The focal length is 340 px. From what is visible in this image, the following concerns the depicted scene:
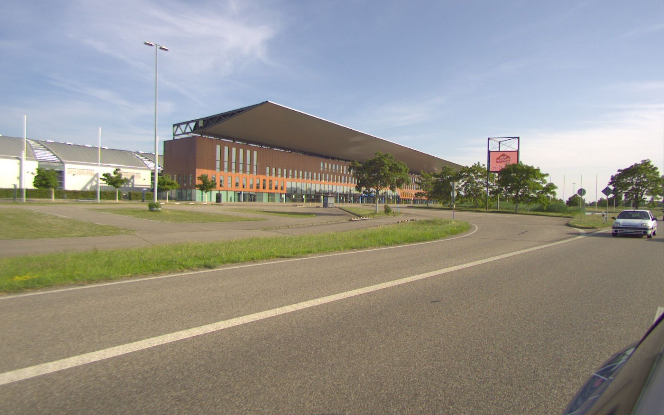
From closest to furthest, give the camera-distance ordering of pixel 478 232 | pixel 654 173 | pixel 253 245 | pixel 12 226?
pixel 253 245 → pixel 478 232 → pixel 12 226 → pixel 654 173

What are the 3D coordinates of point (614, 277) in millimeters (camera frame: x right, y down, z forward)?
(6073, 1511, 7269)

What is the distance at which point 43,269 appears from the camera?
7727mm

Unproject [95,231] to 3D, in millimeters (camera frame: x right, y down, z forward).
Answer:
(-14771, 1693, 21842)

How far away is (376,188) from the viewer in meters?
49.3

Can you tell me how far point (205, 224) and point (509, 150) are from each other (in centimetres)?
6501

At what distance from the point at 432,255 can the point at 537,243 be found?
5.86m

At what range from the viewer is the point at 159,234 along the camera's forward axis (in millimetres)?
21356

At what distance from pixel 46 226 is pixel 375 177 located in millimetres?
35338

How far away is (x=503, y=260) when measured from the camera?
9415 millimetres

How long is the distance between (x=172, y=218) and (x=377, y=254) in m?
27.7

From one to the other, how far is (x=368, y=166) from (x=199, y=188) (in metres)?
45.0

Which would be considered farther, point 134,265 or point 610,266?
point 610,266

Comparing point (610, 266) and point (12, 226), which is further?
point (12, 226)

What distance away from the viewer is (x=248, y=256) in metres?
9.77

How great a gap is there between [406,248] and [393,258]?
253 centimetres

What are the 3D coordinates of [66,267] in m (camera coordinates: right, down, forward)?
(-5.64, 1.33, 7.40)

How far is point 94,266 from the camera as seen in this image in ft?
25.5

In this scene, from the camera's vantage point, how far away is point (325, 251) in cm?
1119

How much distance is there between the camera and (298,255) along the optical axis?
1037 centimetres

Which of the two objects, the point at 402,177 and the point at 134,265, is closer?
the point at 134,265

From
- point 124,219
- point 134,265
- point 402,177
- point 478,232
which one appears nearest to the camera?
point 134,265

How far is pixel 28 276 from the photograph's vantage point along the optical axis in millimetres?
6613
